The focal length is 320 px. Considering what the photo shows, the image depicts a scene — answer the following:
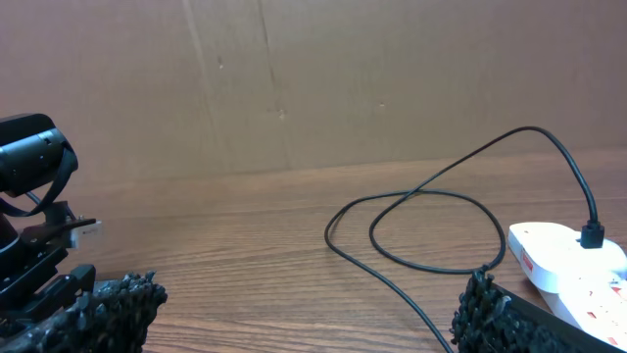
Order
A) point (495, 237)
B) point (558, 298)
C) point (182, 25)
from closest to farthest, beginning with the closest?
point (558, 298) < point (495, 237) < point (182, 25)

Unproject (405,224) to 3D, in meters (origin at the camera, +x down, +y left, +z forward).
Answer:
(0.066, -0.128, 0.428)

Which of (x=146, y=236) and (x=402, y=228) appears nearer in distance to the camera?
(x=402, y=228)

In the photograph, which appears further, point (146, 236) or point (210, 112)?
point (210, 112)

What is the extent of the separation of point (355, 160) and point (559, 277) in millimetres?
405

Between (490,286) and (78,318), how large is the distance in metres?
0.096

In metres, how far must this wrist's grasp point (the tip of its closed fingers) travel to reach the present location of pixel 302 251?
0.324

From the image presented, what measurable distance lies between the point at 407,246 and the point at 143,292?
0.345m

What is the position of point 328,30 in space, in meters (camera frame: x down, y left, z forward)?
(-0.246, -0.031, 0.542)

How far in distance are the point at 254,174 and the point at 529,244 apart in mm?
502

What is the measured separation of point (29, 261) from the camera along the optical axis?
297 mm

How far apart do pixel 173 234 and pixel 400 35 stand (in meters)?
0.491

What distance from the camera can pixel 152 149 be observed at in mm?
698

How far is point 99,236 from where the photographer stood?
53.6 centimetres

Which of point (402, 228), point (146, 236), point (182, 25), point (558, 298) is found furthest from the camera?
point (182, 25)

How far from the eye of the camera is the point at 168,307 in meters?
0.360

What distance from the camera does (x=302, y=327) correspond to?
30.7 cm

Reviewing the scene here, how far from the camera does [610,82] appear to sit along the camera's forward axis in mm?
500

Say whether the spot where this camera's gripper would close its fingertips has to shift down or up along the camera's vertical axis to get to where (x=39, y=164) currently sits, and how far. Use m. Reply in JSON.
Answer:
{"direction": "up", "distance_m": 0.045}

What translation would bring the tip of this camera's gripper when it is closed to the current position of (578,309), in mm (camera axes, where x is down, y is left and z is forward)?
(72, -212, 154)

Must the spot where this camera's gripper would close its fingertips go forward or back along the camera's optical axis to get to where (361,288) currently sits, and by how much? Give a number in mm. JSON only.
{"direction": "forward", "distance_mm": 244}

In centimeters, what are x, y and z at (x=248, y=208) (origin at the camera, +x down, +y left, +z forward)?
(5.7, 10.6, 54.1)

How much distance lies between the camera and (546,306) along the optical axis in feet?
0.925

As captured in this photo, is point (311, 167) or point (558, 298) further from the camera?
point (311, 167)

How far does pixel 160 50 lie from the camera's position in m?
0.604

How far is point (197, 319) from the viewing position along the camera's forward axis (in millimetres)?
338

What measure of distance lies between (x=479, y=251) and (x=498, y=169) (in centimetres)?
22.5
